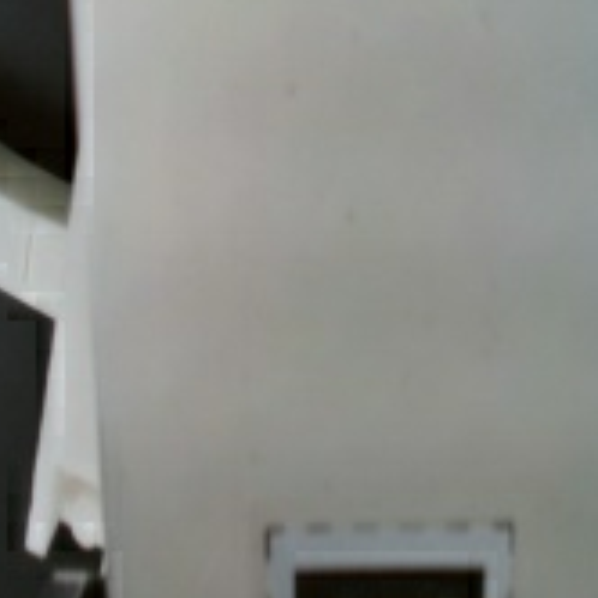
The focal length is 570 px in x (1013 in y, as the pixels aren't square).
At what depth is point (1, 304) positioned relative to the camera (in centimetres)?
25.2

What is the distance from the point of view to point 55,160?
0.791ft

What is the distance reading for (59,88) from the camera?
0.236m

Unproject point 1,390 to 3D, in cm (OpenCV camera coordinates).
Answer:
(-13.0, 2.3, 25.9)

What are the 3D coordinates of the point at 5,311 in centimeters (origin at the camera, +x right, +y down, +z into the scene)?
(-12.5, 0.3, 25.2)

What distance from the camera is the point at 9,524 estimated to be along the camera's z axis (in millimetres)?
271

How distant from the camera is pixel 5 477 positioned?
0.267 metres

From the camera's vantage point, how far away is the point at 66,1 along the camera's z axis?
23.1 centimetres

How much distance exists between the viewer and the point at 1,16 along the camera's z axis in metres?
0.231

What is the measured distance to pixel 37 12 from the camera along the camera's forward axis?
9.08 inches

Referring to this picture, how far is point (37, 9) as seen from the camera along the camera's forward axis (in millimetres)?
231
